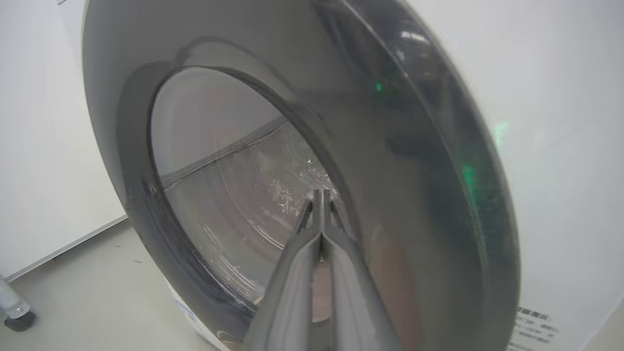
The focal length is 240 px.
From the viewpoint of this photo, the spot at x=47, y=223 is 0.747m away.
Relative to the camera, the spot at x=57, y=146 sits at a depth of 0.733m.
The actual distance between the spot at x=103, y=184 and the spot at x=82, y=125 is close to 0.223m.
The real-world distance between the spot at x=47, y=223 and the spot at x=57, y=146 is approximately 0.256m.
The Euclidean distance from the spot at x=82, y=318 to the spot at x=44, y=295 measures 0.193m.
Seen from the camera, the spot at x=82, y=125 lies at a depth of 0.778m.
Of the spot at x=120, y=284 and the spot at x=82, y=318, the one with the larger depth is the spot at x=120, y=284.
